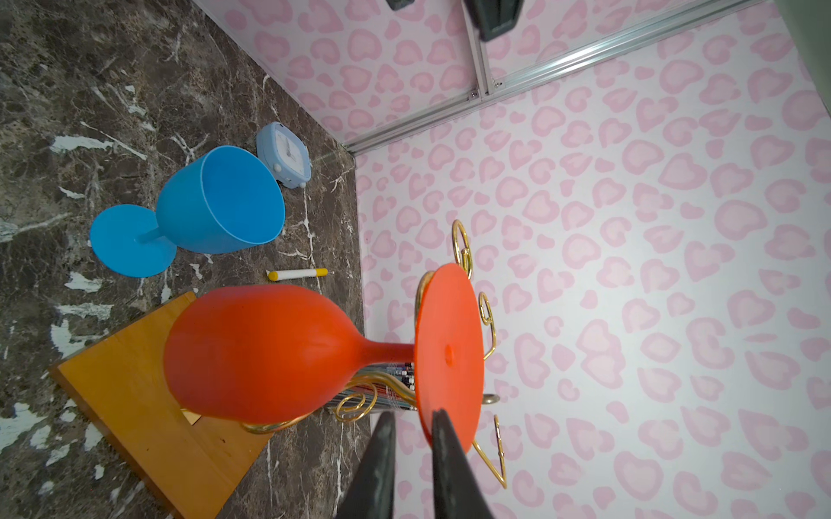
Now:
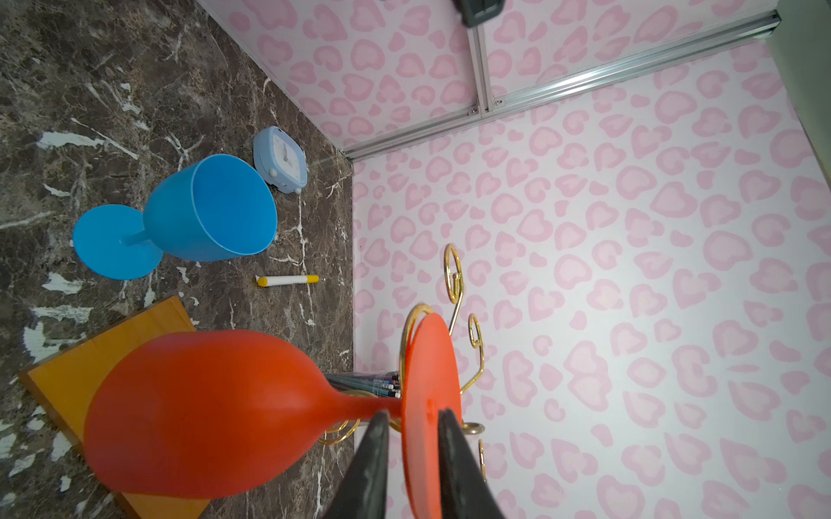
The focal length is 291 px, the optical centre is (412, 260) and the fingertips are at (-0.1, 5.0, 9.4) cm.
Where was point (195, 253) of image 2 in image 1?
[208, 243]
